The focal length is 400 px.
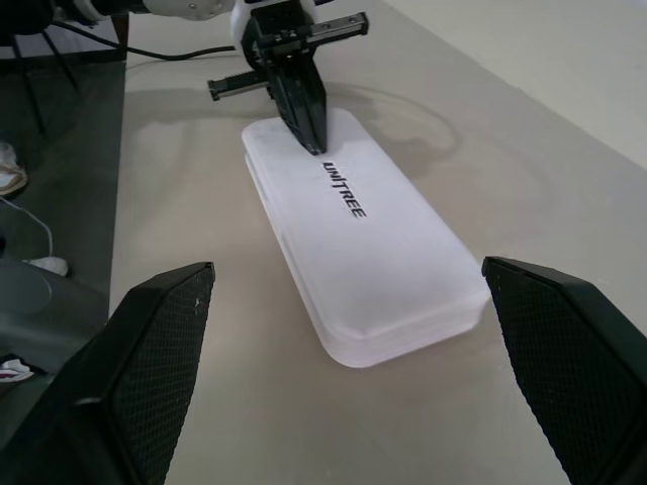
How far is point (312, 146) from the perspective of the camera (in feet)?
0.872

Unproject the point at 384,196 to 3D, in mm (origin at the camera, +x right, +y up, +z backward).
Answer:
(40, 27, -240)

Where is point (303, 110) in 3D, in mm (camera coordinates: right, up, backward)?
(-10, 89, -268)

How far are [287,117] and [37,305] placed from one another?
0.353m

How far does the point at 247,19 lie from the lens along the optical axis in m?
0.269

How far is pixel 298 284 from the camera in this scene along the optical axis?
20.9 cm

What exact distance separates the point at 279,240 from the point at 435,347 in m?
0.103

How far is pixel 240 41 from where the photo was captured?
0.284 m

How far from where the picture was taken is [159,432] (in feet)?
0.218

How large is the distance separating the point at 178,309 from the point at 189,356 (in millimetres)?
11

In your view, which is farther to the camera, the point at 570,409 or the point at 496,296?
the point at 496,296

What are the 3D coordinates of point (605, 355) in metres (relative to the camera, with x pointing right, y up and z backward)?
(0.044, -0.018, -0.061)

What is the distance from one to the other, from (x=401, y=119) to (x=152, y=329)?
314 mm

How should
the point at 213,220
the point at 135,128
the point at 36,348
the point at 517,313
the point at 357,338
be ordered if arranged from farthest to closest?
1. the point at 36,348
2. the point at 135,128
3. the point at 213,220
4. the point at 357,338
5. the point at 517,313

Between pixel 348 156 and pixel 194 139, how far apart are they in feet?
0.440

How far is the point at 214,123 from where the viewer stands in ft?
1.112

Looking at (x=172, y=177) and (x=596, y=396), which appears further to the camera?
(x=172, y=177)

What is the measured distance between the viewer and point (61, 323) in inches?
17.54

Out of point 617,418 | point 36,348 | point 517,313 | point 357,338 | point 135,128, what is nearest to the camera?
point 617,418

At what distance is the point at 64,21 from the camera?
329 mm

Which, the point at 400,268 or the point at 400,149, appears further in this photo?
the point at 400,149

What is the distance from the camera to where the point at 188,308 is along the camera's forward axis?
83 millimetres

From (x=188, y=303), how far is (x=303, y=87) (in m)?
0.223
